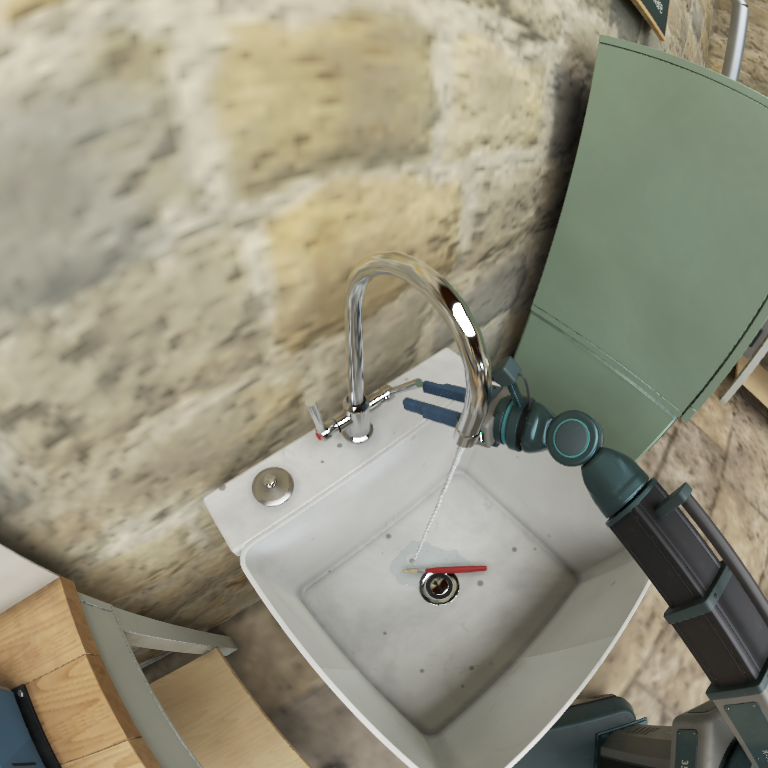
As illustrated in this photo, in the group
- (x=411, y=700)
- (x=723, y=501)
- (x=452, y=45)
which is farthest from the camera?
(x=723, y=501)

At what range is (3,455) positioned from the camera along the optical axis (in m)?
0.27

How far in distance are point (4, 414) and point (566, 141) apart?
1134 mm

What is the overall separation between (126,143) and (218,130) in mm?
92

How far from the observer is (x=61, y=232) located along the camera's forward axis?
219 millimetres

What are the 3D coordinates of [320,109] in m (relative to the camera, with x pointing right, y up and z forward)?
(-0.070, 0.302, 0.318)

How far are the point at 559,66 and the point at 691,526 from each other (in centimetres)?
83.4

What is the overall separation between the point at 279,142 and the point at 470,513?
83.0 cm

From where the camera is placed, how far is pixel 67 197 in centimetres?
20.5

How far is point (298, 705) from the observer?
0.86 metres

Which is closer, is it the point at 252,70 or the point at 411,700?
the point at 252,70

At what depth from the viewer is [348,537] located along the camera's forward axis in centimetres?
69.4

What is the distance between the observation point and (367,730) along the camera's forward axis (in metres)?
0.82

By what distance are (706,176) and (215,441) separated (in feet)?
3.19

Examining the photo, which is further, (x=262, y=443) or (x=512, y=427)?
(x=262, y=443)

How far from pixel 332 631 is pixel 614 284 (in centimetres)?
96.1

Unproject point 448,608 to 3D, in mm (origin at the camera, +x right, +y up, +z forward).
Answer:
(139, -483, 675)

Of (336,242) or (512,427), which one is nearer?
(512,427)

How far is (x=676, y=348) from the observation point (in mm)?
612

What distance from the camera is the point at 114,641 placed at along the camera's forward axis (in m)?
0.40

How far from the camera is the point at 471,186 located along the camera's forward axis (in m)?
0.57

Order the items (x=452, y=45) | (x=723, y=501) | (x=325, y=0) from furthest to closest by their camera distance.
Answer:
(x=723, y=501), (x=452, y=45), (x=325, y=0)

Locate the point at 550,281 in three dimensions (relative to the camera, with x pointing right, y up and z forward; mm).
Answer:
(410, 252, 810)
